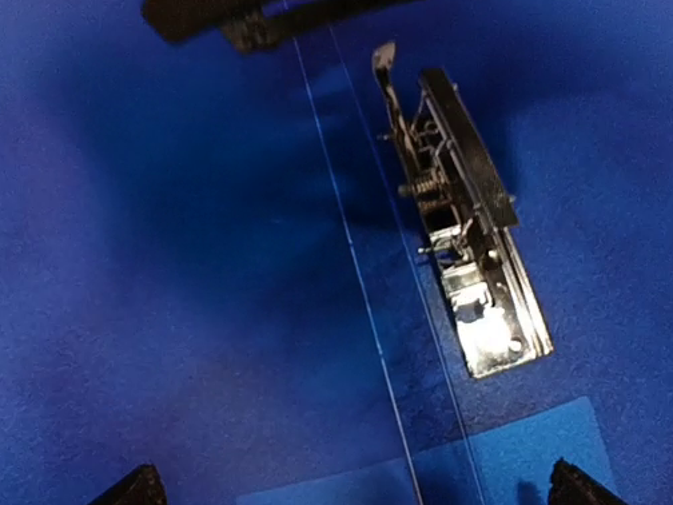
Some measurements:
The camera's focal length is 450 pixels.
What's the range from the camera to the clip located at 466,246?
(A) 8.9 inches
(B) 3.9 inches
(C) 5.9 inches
C
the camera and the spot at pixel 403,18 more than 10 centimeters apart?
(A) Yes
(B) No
A
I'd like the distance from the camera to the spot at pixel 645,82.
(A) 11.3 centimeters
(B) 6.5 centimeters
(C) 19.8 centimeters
C
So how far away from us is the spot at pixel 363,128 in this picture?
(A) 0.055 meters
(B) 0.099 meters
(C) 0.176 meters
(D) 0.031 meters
C
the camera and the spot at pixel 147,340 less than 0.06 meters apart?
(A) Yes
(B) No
B
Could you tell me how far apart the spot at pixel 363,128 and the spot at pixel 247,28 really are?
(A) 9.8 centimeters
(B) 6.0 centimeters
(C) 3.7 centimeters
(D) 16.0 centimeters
B
